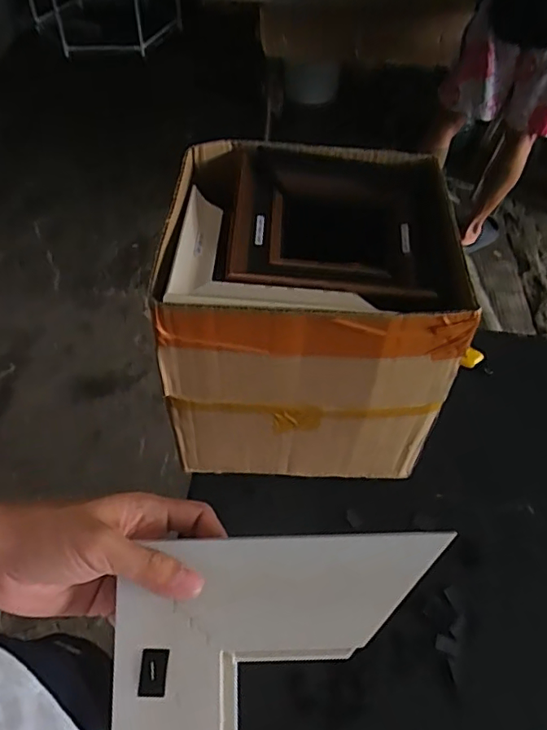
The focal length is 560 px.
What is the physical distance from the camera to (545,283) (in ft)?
6.602

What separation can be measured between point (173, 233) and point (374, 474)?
0.369m

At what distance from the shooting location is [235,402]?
56.3 centimetres

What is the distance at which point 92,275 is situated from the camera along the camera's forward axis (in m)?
1.907

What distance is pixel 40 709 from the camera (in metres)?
0.447

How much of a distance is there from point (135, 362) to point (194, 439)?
3.566 ft

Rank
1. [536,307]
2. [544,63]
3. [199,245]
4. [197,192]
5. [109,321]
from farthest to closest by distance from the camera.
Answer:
[536,307]
[109,321]
[544,63]
[197,192]
[199,245]

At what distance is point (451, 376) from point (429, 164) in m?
0.249

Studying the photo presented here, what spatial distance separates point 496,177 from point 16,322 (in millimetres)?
1631

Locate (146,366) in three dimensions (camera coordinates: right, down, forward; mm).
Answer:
(-379, 4, 1673)

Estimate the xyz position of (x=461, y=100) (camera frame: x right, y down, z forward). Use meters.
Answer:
(0.539, -0.755, 1.610)

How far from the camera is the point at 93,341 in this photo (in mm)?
1738

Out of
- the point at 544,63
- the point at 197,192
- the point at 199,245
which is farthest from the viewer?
the point at 544,63

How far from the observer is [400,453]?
644mm

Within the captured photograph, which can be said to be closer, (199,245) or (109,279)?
(199,245)

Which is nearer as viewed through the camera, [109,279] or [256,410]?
[256,410]

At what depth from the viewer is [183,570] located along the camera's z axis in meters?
0.323

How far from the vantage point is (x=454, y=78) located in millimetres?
1651

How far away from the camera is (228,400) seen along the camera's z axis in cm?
56.1

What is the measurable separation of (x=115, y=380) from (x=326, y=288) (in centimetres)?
124.9

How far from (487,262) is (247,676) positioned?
1850 mm

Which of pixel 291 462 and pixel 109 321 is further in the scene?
pixel 109 321

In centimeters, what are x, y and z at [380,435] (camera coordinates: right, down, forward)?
(11.6, 7.6, 60.8)
